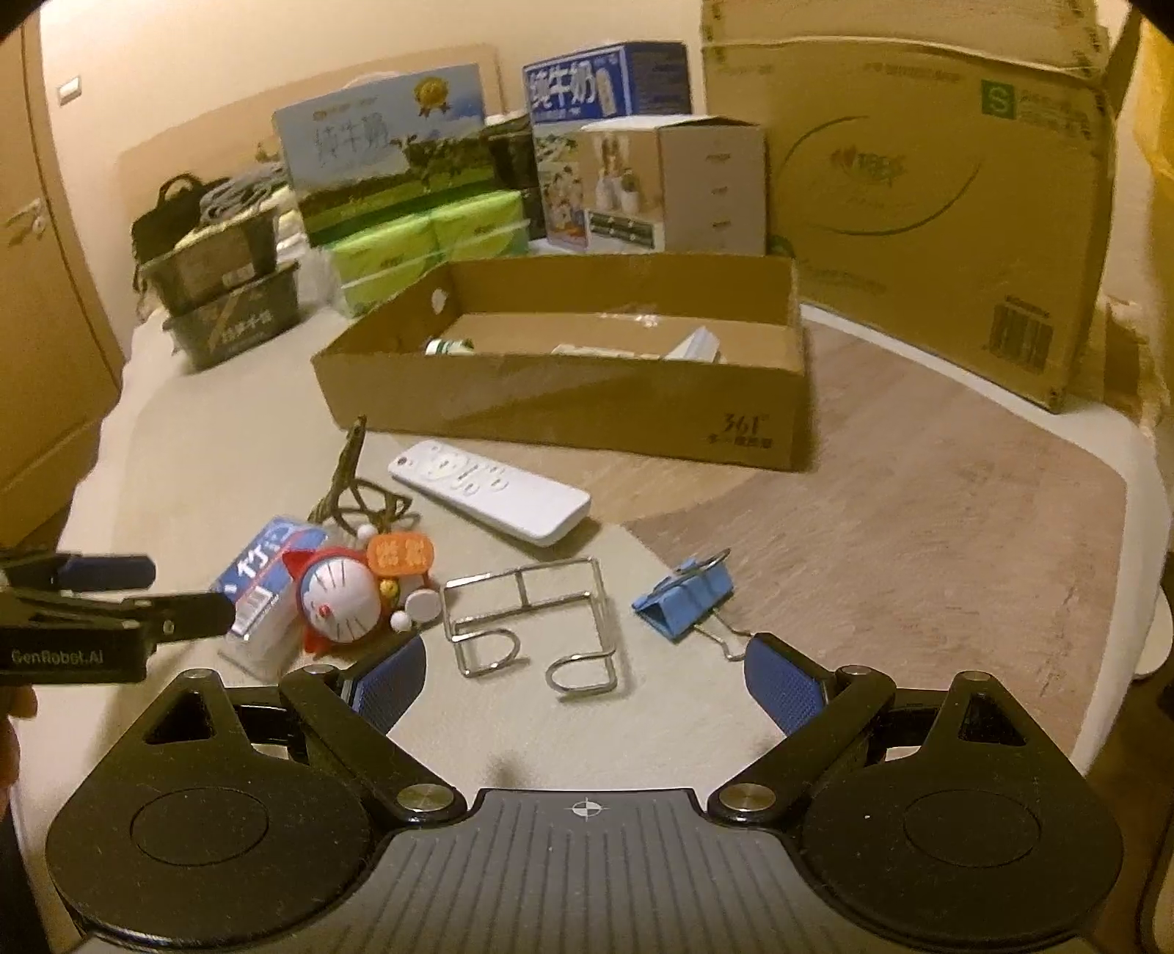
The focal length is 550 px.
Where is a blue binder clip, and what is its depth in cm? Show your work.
Location: (682, 597)
Edge pixels: (650, 625), (724, 566)
Span in pixels = √((724 - 650)² + (625 - 566)²) = 95 px
Actual span ≈ 4.3 cm
Depth = focal length × actual span / span in pixels = 550 × 4.3 / 95 = 24.9 cm
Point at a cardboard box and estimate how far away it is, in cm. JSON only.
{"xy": [666, 183], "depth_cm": 39.9}
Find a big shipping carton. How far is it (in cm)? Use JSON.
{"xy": [939, 144], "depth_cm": 28.7}
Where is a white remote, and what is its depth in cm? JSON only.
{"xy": [523, 505], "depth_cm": 27.9}
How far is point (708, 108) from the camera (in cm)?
45.1
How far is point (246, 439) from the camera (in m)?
0.417
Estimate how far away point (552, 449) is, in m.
0.345
